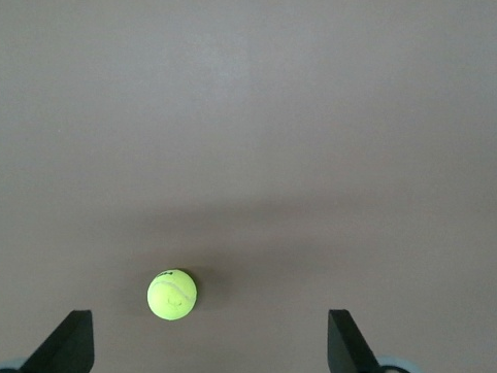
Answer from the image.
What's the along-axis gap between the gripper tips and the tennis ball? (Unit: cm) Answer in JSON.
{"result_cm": 38.5}

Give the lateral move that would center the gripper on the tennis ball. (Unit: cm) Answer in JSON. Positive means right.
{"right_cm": -8.0}

